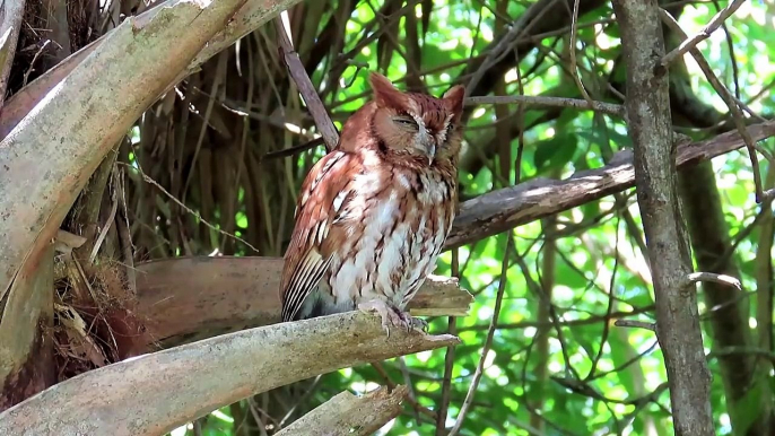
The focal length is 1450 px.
the owl at (375, 209) observed depth	1.17 m.
the spot at pixel (84, 0) z distance from camera	0.99 m.
range to the spot at pixel (236, 145)	1.36 m.
d(the owl at (375, 209), the spot at pixel (252, 66))	0.25 m.
3D dist the spot at pixel (84, 0) to the spot at pixel (236, 145)	0.39 m.
the spot at pixel (430, 129) camera range	1.21 m.
the spot at pixel (252, 66) z distance from camera	1.35 m.
